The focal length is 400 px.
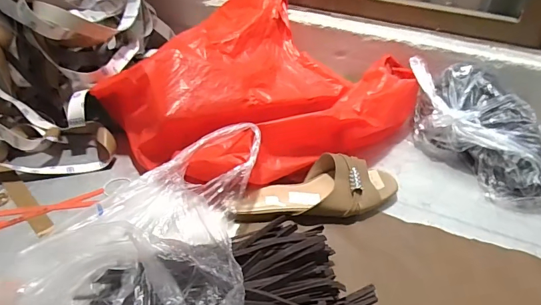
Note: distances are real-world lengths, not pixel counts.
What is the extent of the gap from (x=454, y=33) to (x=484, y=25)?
5.0 cm

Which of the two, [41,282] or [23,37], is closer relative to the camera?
[41,282]

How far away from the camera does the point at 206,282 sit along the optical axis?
352mm

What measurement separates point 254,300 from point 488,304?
25.9cm

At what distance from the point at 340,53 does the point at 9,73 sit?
1.890ft

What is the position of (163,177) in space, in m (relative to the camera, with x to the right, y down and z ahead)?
(-0.126, 0.030, 0.469)

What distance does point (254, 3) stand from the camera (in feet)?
2.413

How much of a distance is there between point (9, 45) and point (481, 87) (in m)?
0.741

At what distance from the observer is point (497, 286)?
445 millimetres

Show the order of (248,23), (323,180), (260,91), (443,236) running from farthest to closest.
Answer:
(248,23) → (260,91) → (323,180) → (443,236)

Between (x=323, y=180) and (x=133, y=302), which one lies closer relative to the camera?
(x=133, y=302)

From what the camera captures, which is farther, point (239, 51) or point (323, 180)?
point (239, 51)

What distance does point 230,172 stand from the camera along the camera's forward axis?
0.490 metres

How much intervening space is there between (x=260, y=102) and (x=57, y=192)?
31.3cm

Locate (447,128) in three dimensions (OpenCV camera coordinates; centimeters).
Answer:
(27.2, -3.6, 63.0)

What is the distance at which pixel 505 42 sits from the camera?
29.34 inches

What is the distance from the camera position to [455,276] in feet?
1.498

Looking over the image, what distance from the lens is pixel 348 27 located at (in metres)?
0.815

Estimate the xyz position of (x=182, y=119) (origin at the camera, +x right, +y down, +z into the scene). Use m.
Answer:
(-0.125, -0.045, 0.569)

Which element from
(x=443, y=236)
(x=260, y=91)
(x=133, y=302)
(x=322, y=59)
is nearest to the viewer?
(x=133, y=302)

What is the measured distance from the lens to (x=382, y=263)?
0.474 meters

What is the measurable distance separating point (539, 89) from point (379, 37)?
0.940 ft

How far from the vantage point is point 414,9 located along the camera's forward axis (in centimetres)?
78.8
